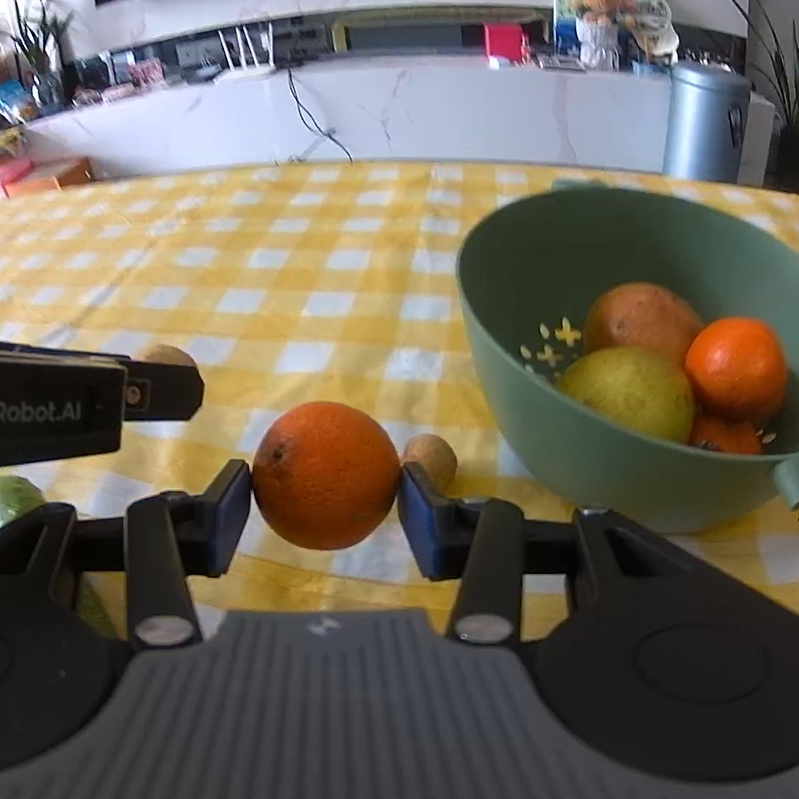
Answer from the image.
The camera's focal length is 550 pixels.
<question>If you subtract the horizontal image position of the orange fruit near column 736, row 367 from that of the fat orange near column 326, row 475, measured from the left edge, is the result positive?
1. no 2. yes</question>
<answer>1. no</answer>
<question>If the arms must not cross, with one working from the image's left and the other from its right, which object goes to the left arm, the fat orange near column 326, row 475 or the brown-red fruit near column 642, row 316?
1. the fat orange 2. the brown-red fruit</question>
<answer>1. the fat orange</answer>
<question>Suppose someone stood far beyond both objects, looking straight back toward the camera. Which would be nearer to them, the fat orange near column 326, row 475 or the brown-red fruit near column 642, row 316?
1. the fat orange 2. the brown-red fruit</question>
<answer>2. the brown-red fruit</answer>
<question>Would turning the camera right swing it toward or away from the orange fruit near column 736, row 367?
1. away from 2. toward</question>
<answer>2. toward</answer>
